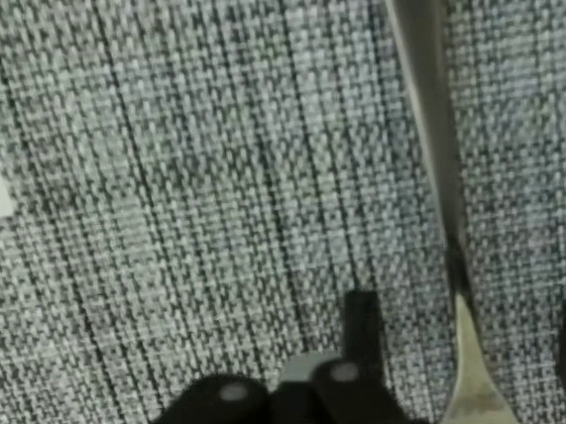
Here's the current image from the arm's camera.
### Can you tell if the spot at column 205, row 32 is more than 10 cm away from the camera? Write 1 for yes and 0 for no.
1

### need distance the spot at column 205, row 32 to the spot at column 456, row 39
5 cm

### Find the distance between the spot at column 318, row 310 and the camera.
16 cm

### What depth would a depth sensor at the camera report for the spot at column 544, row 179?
15 cm

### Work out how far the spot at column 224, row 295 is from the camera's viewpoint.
16 cm

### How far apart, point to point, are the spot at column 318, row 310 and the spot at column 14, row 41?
8 cm

